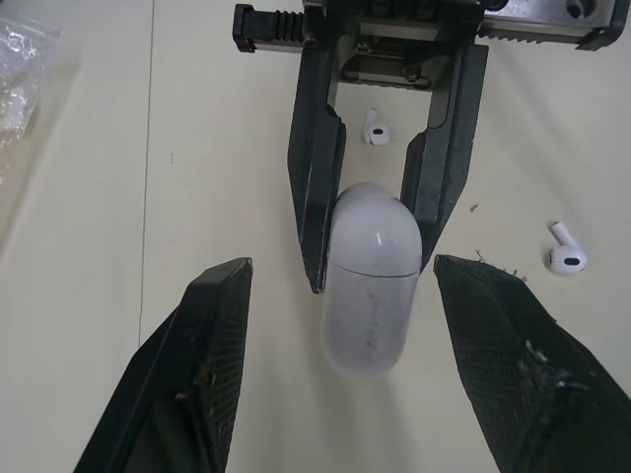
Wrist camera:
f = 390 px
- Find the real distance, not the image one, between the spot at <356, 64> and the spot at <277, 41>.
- 26mm.
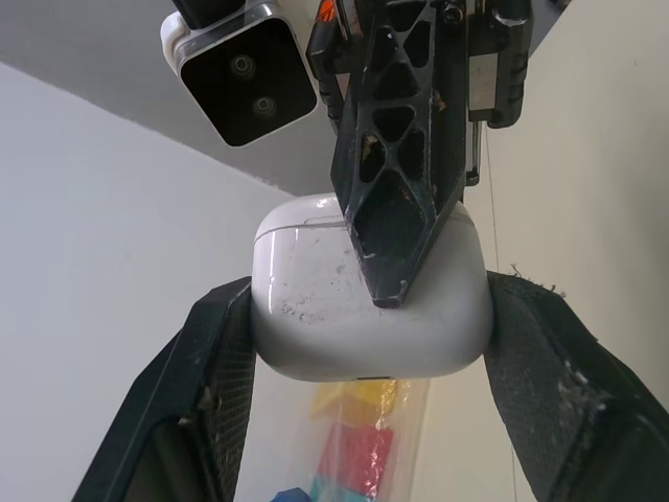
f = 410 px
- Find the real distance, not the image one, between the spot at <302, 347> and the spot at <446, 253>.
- 36mm.
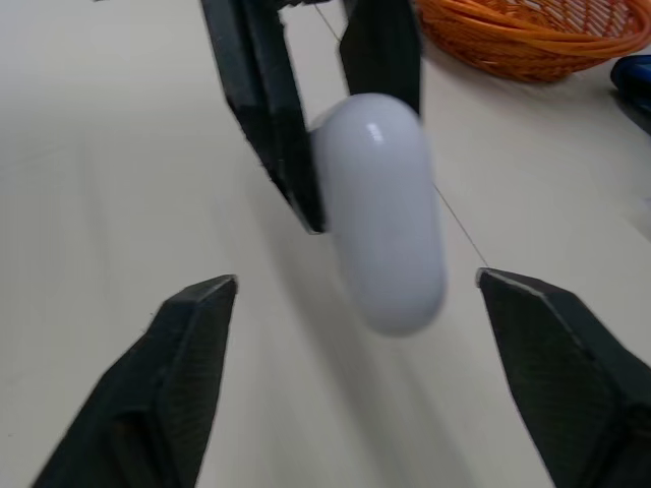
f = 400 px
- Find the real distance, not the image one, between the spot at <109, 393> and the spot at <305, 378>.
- 155mm.
